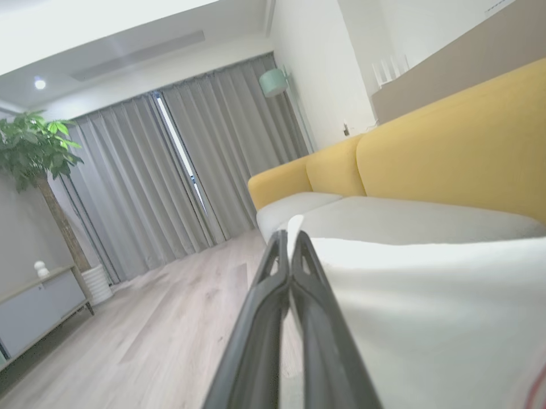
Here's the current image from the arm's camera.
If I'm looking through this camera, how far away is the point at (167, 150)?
346.3 centimeters

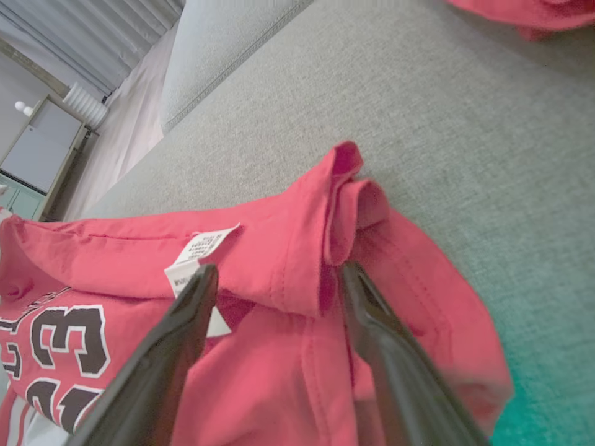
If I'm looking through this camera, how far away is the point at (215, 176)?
22.5 centimeters

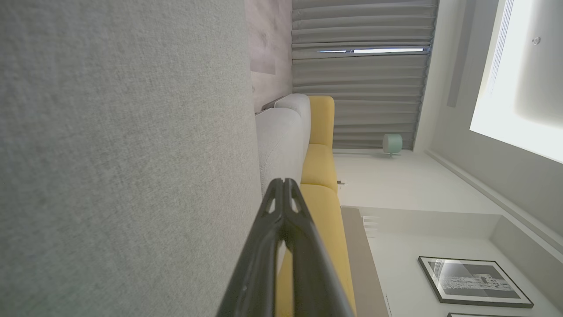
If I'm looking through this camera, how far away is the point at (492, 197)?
200.9 centimeters

